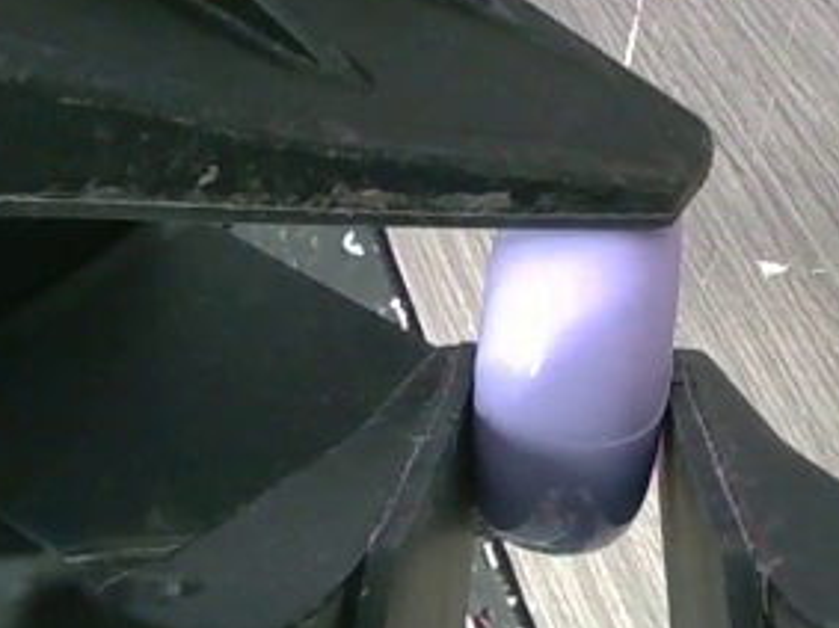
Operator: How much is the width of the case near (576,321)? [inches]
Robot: Roughly 0.8 inches.
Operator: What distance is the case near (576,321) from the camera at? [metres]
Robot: Roughly 0.113 metres.
